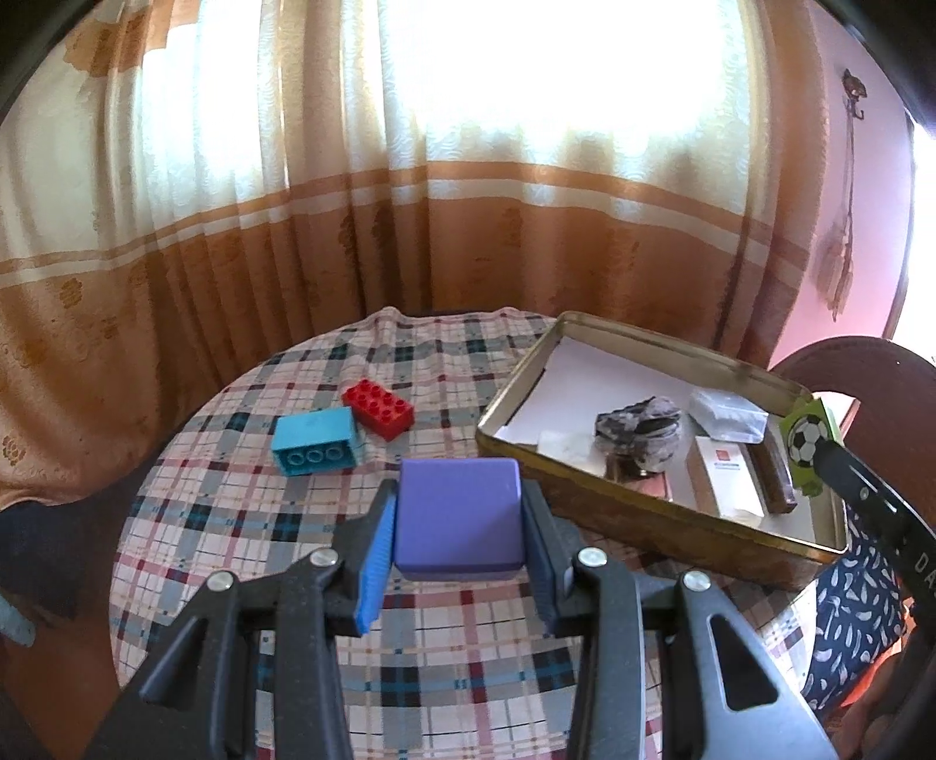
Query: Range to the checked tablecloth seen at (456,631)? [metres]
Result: 0.172 metres.
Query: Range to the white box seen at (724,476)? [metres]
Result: 0.194 metres.
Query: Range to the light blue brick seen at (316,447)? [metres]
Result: 0.255 metres.
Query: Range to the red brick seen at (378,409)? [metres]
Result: 0.295 metres.
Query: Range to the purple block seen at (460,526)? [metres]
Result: 0.101 metres.
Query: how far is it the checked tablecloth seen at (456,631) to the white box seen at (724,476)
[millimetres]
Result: 204 millimetres.
